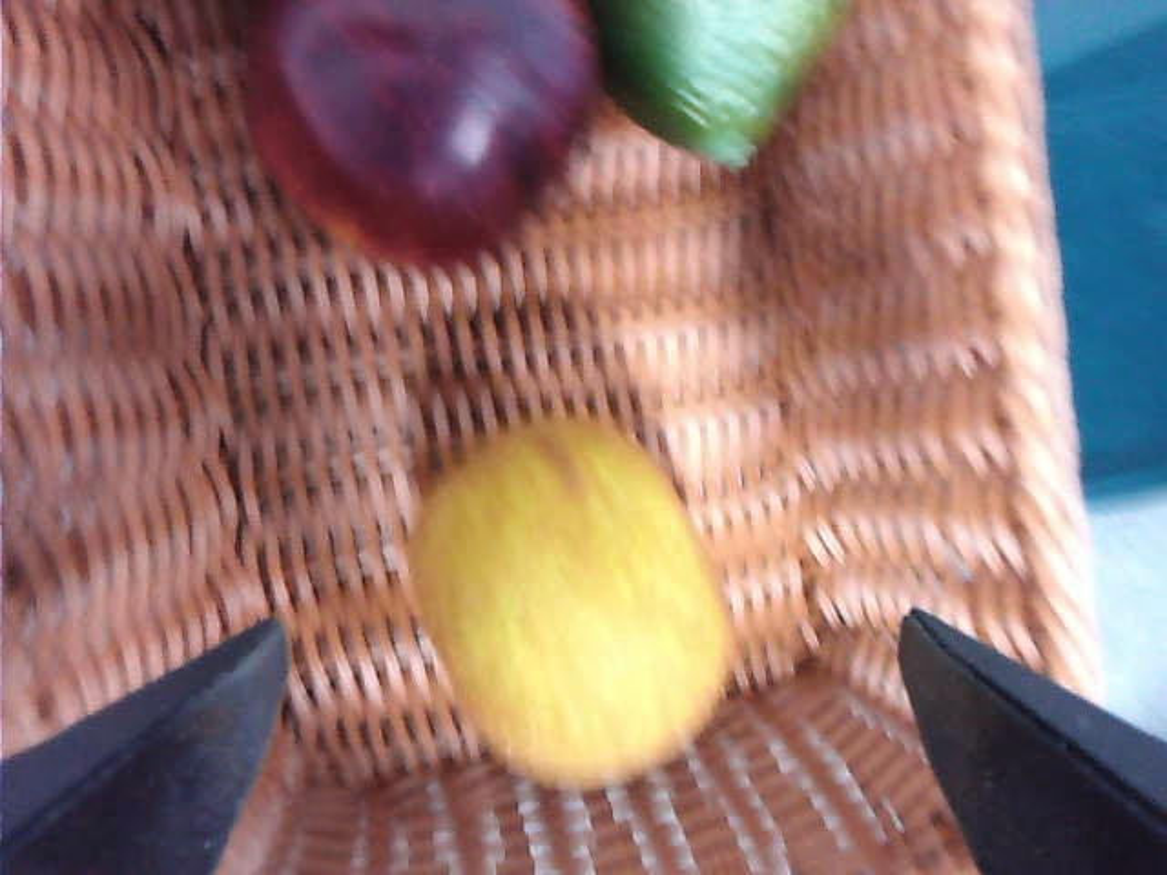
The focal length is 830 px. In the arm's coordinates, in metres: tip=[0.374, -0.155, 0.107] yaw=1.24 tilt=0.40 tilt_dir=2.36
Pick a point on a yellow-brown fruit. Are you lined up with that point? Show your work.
Yellow-brown fruit: at (568, 600)
Going straight down, the gripper lands at: (577, 603)
Error right in the picture ≈ -0.001 m
Error up in the picture ≈ 0.001 m
Picture right, in the arm's axes = (cos(yaw), sin(yaw)) = (cos(1.24), sin(1.24)) = (0.325, 0.946)
Picture up, in the arm's axes = (-sin(yaw), cos(yaw)) = (-0.946, 0.325)
Move = error right × picture right + error up × picture up = -0.001 × (0.325, 0.946) + 0.001 × (-0.946, 0.325) = (-0.001, -0.001) m
Goal = tip + move = (0.374, -0.155) + (-0.001, -0.001) = (0.373, -0.156) m
Distance to move = √((-0.001)² + (-0.001)²) = 0.001 m
Lined up (within 0.02 m)? 0.001 < 0.02, so yes
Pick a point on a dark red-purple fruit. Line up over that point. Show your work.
Dark red-purple fruit: at (425, 112)
Going straight down, the gripper lands at: (577, 603)
Error right in the picture ≈ -0.026 m
Error up in the picture ≈ 0.081 m
Picture right, in the arm's axes = (cos(yaw), sin(yaw)) = (cos(1.24), sin(1.24)) = (0.325, 0.946)
Picture up, in the arm's axes = (-sin(yaw), cos(yaw)) = (-0.946, 0.325)
Move = error right × picture right + error up × picture up = -0.026 × (0.325, 0.946) + 0.081 × (-0.946, 0.325) = (-0.085, 0.002) m
Goal = tip + move = (0.374, -0.155) + (-0.085, 0.002) = (0.289, -0.153) m
Distance to move = √((-0.085)² + 0.002²) = 0.085 m
Lined up before the move (within 0.02 m)? 0.085 ≥ 0.02, so no
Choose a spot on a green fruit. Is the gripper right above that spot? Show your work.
Green fruit: at (715, 64)
Going straight down, the gripper lands at: (577, 603)
Error right in the picture ≈ 0.026 m
Error up in the picture ≈ 0.098 m
Picture right, in the arm's axes = (cos(yaw), sin(yaw)) = (cos(1.24), sin(1.24)) = (0.325, 0.946)
Picture up, in the arm's axes = (-sin(yaw), cos(yaw)) = (-0.946, 0.325)
Move = error right × picture right + error up × picture up = 0.026 × (0.325, 0.946) + 0.098 × (-0.946, 0.325) = (-0.084, 0.056) m
Goal = tip + move = (0.374, -0.155) + (-0.084, 0.056) = (0.290, -0.099) m
Distance to move = √((-0.084)² + 0.056²) = 0.101 m
Lined up (within 0.02 m)? 0.101 ≥ 0.02, so no
